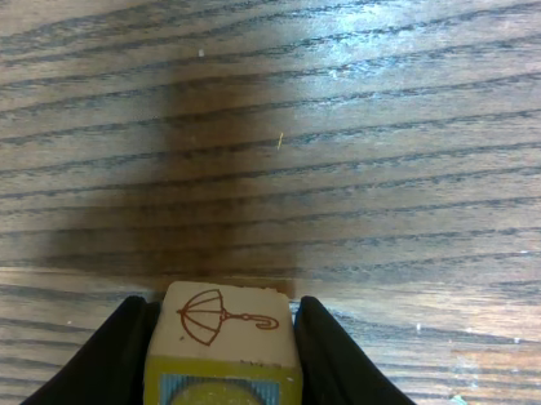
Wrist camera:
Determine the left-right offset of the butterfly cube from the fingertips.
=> The sideways correction needed to align the end effector with the butterfly cube is 0.3 centimeters right.
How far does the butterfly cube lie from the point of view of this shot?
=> The butterfly cube has a depth from the camera of 7.5 centimeters.
